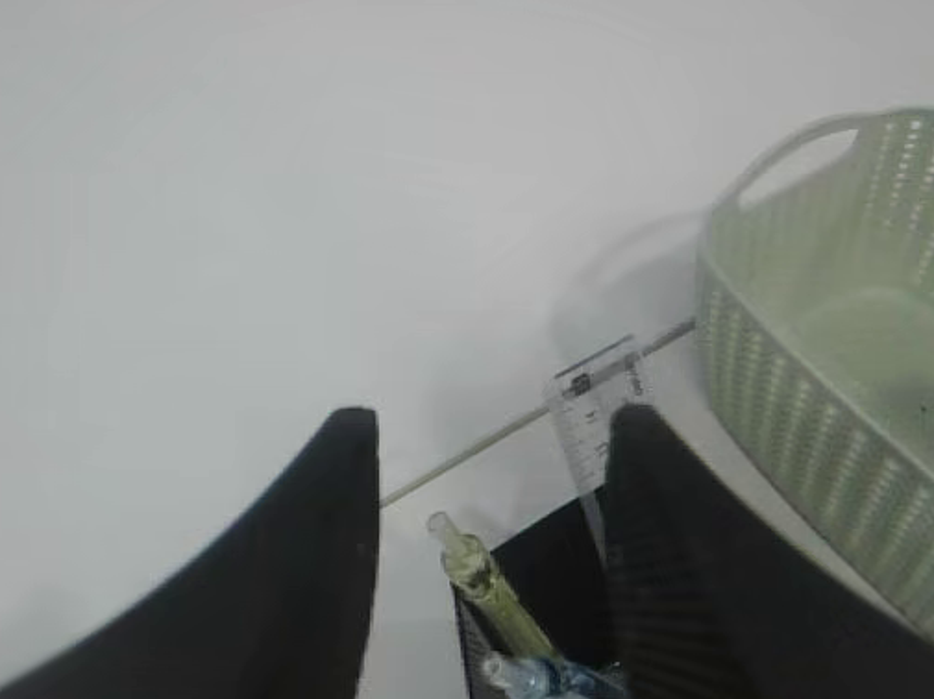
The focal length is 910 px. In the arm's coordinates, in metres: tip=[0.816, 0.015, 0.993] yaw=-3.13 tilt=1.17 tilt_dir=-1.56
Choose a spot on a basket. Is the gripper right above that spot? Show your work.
Basket: at (884, 298)
Where the gripper would land: below the image
Error right in the image ~ 0.188 m
Error up in the image ~ 0.221 m
Image right, in the arm's axes = (cos(yaw), sin(yaw)) = (cos(-3.13), sin(-3.13)) = (-1.000, -0.012)
Image up, in the arm's axes = (-sin(yaw), cos(yaw)) = (0.012, -1.000)
Move = error right * image right + error up * image up = 0.188 * (-1.000, -0.012) + 0.221 * (0.012, -1.000) = (-0.185, -0.223) m
Goal = tip + move = (0.816, 0.015) + (-0.185, -0.223) = (0.631, -0.208) m
Distance to move = sqrt((-0.185)**2 + (-0.223)**2) = 0.290 m
Lined up (within 0.02 m)? 0.290 >= 0.02, so no
